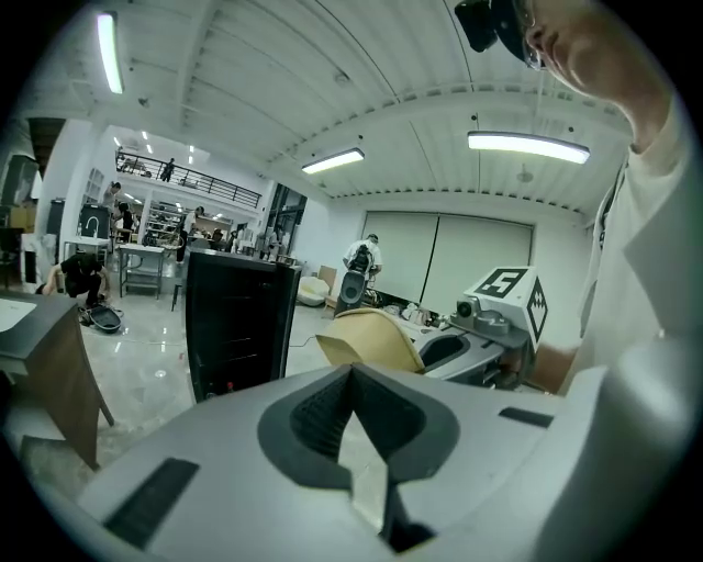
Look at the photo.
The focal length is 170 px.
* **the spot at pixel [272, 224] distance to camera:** 20.6 feet.
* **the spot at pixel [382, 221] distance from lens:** 11.7 feet.
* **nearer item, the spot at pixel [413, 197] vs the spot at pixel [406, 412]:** The spot at pixel [406, 412].
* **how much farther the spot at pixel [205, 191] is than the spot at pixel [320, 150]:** 7.8 feet.
